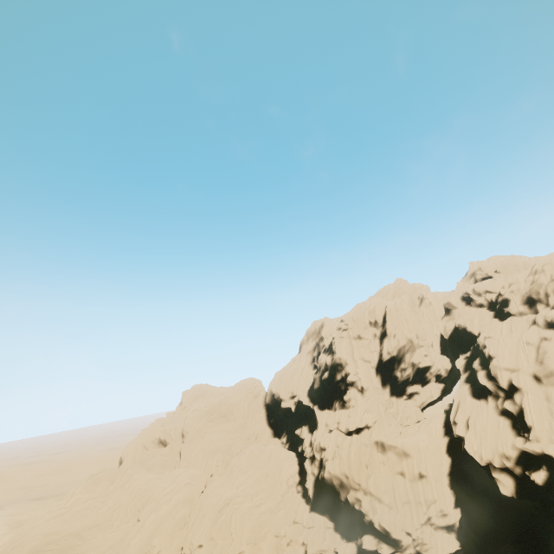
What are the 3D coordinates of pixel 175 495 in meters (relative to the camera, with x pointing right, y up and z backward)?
(-17.48, -37.55, -47.59)

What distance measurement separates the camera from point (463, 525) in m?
36.6

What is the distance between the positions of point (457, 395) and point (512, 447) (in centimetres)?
1238

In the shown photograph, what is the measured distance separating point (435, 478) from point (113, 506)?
2039 inches

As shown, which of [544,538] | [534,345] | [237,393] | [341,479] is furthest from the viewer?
[237,393]

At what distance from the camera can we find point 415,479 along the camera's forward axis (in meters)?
39.5

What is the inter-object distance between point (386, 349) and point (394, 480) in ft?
63.4

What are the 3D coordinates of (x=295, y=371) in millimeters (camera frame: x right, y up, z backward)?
(4657, -23718, -69312)

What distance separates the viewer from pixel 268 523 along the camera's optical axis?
45.8 m

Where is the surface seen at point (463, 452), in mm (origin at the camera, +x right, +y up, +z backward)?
(25170, -23651, -37375)

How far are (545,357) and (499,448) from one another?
13014 mm

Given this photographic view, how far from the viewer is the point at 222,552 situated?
42.4 metres

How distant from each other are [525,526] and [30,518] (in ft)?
324

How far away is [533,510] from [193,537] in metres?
45.9

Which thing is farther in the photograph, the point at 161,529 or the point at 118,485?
the point at 118,485

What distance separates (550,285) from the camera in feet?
139

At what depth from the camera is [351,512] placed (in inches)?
1652

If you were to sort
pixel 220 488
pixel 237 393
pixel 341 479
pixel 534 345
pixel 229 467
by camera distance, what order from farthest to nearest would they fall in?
pixel 237 393
pixel 229 467
pixel 220 488
pixel 341 479
pixel 534 345

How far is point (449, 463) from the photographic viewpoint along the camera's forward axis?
3956cm

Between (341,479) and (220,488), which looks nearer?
(341,479)

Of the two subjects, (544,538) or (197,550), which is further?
(197,550)

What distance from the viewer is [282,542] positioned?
43719 mm

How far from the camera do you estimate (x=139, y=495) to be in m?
48.4
